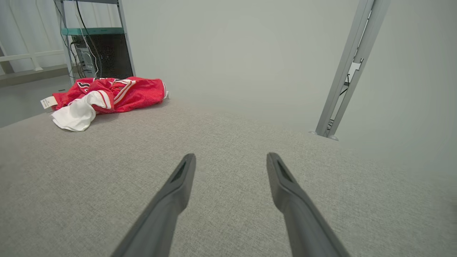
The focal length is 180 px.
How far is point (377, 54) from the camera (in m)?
0.481
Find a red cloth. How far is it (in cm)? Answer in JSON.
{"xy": [134, 93], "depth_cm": 40.7}
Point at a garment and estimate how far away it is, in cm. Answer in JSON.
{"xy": [104, 95], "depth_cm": 34.7}
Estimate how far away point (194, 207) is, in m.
0.195
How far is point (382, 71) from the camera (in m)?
0.492
